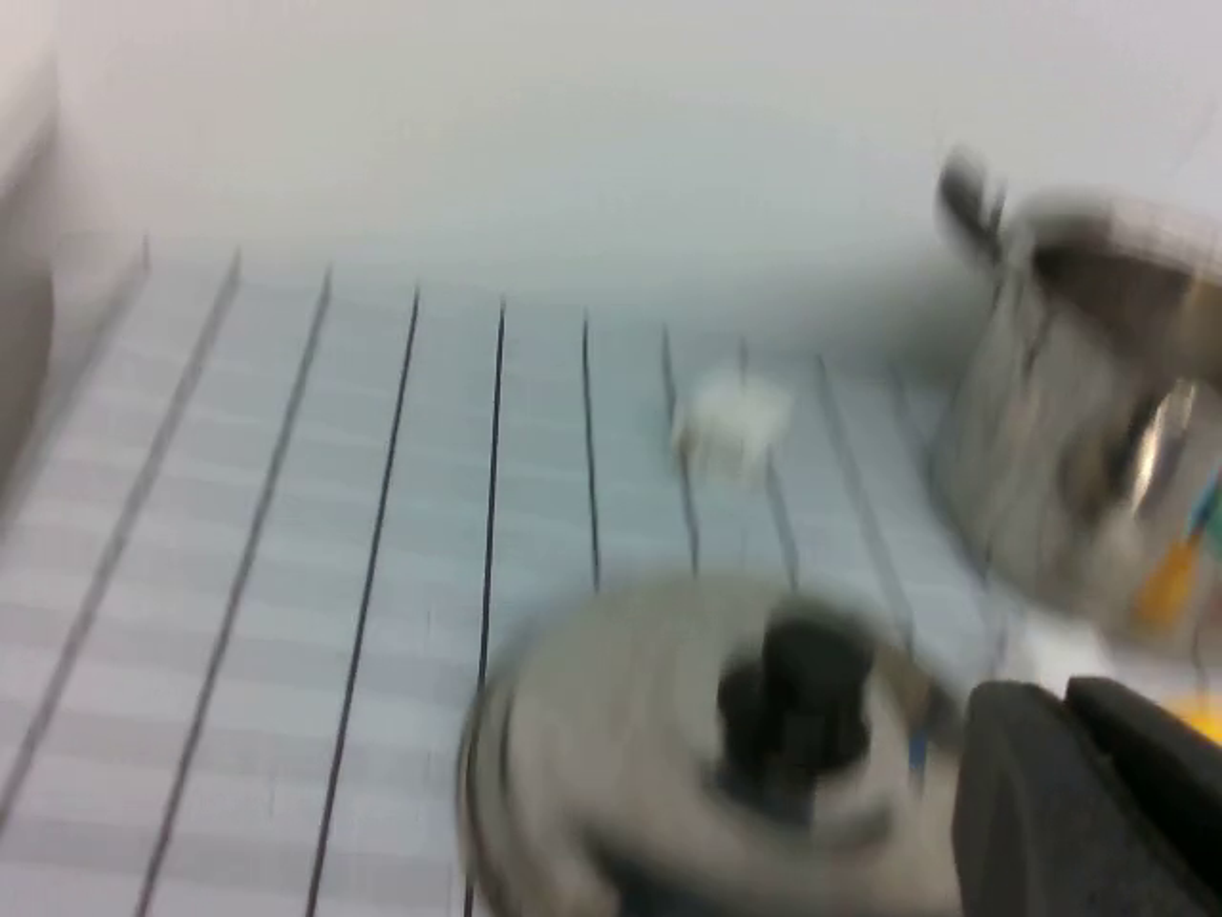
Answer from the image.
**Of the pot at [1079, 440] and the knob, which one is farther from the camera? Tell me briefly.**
That's the pot.

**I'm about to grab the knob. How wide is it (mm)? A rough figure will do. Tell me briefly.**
Close to 49 mm.

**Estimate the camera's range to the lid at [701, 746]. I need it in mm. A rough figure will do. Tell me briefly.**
Somewhere near 384 mm.

